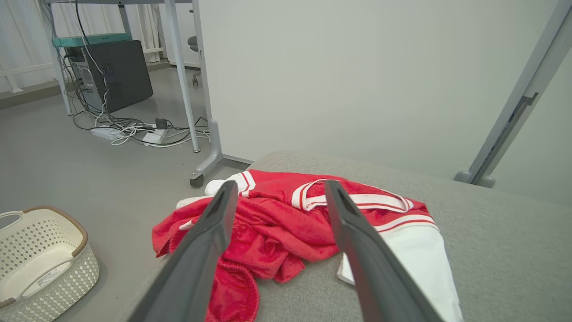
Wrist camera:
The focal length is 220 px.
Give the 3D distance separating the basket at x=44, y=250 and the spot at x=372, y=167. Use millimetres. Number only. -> 945
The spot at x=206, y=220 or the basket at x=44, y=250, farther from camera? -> basket at x=44, y=250
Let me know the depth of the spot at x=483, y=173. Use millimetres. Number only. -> 687
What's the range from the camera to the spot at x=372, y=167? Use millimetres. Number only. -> 451
